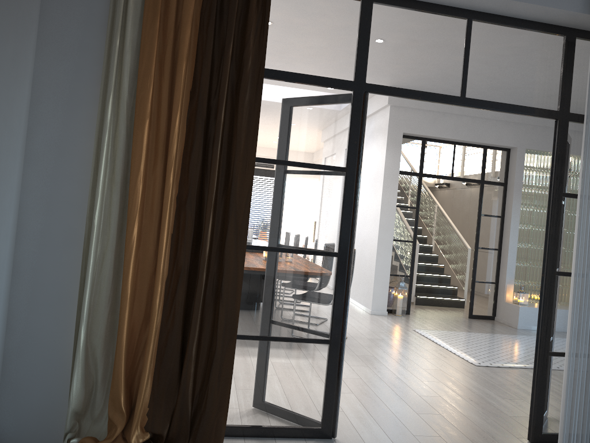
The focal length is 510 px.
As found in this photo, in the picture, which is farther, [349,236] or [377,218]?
[377,218]

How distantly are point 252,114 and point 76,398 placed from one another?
1.64 meters

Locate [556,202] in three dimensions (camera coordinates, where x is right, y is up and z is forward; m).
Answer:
(1.70, 0.04, 3.31)

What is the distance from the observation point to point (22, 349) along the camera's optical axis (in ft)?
8.41

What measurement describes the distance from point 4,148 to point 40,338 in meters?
0.97

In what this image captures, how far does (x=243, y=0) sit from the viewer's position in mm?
2678

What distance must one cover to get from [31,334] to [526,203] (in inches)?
291

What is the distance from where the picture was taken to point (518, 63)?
10.8 ft

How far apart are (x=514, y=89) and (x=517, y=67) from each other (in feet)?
0.47

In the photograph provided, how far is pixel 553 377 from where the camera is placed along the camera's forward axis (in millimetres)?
3319

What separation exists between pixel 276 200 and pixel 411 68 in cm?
117

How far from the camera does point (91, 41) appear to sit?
2.62 metres

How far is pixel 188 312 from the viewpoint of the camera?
103 inches

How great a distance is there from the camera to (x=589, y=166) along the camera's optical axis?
10.1 feet

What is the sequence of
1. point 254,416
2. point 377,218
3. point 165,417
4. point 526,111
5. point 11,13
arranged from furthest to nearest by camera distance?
point 377,218 > point 526,111 > point 254,416 > point 165,417 > point 11,13

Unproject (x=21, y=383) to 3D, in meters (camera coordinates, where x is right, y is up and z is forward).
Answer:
(-1.37, -0.88, 2.56)

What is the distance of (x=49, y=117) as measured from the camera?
2.59 metres

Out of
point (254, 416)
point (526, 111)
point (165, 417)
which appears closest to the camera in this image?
point (165, 417)

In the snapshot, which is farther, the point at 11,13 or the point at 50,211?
the point at 50,211

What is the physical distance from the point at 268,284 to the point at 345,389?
1.49 meters

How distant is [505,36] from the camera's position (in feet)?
10.7

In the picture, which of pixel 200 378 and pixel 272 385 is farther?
pixel 272 385

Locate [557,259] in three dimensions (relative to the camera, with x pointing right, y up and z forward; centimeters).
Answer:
(171, -33, 333)
